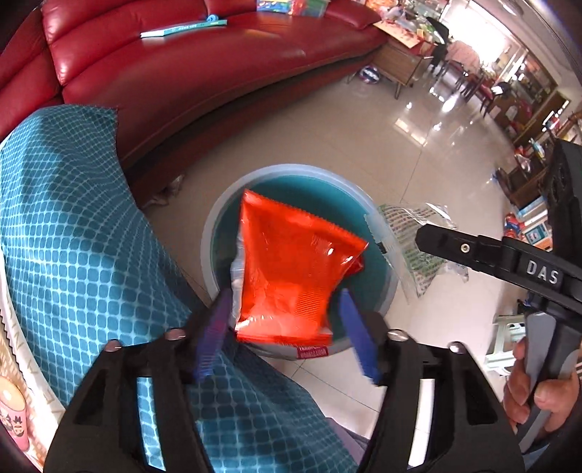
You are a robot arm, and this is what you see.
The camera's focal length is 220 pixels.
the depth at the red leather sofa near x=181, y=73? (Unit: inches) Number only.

15.0

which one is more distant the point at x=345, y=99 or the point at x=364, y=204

point at x=345, y=99

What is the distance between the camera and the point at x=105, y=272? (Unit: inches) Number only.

5.0

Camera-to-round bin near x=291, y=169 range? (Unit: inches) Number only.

11.1

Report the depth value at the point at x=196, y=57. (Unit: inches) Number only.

15.9

